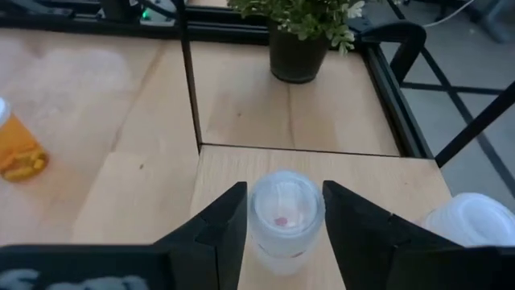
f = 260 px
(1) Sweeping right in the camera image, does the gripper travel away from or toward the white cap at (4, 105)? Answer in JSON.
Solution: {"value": "away from"}
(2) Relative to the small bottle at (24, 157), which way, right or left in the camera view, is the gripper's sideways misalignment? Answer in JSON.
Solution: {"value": "right"}
